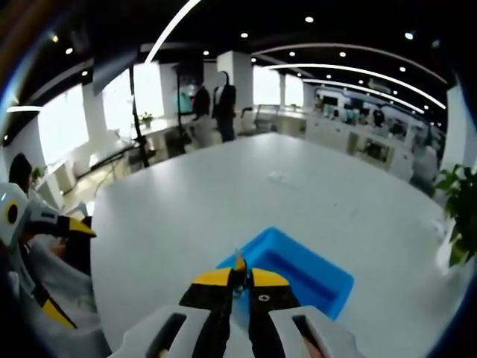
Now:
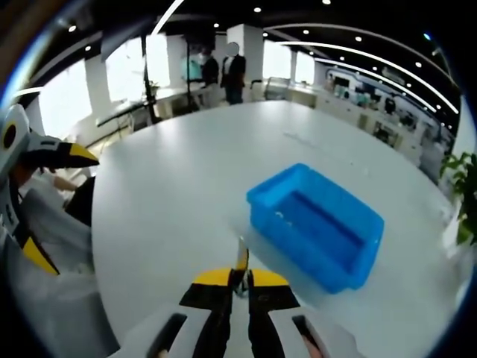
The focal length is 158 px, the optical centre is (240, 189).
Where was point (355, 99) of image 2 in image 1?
[344, 116]
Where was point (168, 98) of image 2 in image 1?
[160, 131]
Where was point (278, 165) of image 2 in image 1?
[256, 221]
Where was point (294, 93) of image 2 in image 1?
[284, 119]
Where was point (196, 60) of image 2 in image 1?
[186, 92]
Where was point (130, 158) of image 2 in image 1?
[121, 209]
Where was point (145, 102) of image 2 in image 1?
[136, 144]
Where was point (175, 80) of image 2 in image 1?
[168, 110]
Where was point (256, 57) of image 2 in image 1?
[245, 83]
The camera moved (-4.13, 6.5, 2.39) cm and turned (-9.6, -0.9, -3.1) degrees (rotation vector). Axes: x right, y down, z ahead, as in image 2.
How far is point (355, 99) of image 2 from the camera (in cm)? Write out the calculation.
Same point in image 1: (344, 116)
Lens distortion: too large to triangulate
Estimated depth ≈ 317.2 cm
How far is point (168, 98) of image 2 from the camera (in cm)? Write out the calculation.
Same point in image 1: (160, 131)
Lens distortion: too large to triangulate
Estimated depth ≈ 156.8 cm
